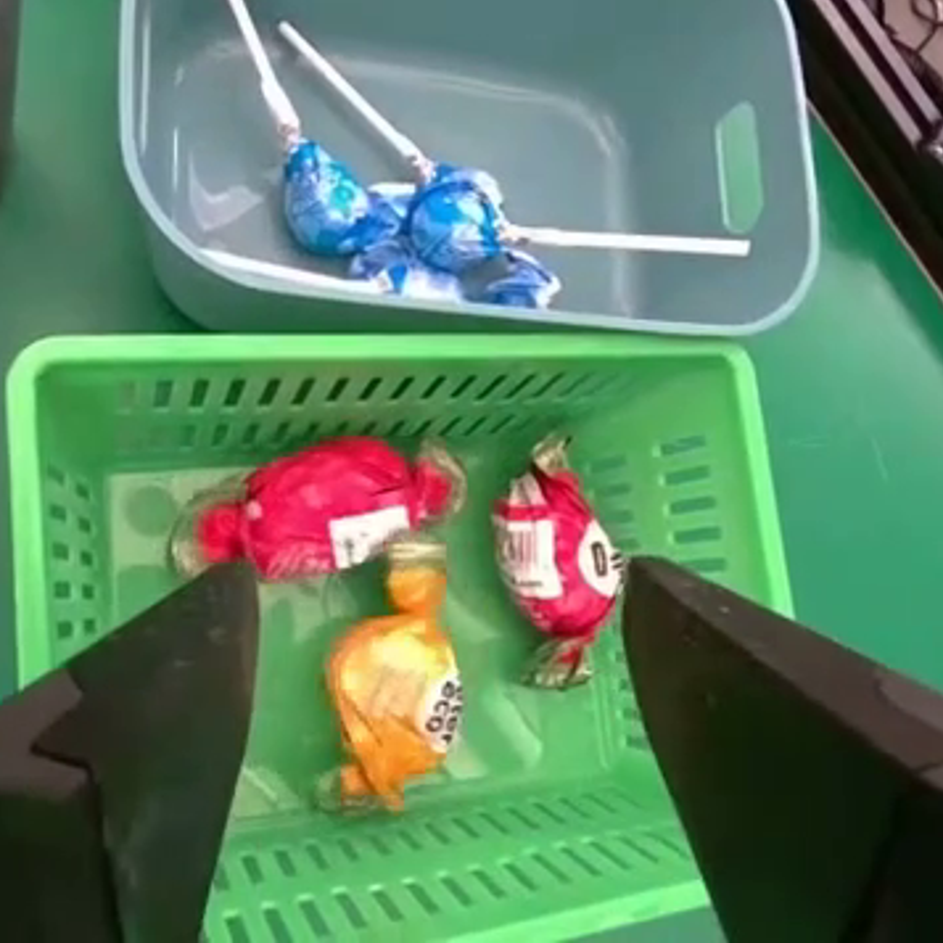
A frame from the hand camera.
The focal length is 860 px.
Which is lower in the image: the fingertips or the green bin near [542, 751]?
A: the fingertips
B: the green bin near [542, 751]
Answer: B
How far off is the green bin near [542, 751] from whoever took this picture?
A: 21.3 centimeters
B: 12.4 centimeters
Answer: A
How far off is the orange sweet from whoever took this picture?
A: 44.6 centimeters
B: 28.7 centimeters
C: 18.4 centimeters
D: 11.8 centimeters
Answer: C
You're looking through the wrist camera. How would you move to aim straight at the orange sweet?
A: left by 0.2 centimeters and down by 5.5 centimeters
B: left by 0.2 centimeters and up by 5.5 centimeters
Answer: A
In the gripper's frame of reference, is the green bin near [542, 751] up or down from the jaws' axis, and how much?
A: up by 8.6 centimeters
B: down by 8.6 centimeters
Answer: B
